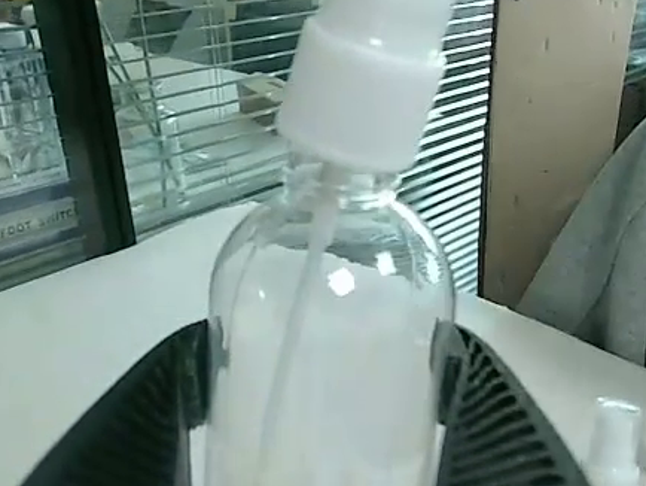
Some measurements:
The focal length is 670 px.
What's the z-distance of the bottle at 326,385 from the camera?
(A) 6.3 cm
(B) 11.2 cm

B

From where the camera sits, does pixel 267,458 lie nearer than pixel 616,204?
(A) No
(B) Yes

B

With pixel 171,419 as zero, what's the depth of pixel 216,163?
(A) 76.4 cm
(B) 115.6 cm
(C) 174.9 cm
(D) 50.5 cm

A

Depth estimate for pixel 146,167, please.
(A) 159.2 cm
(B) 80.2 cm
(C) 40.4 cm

B

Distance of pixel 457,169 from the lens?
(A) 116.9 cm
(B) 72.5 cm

A

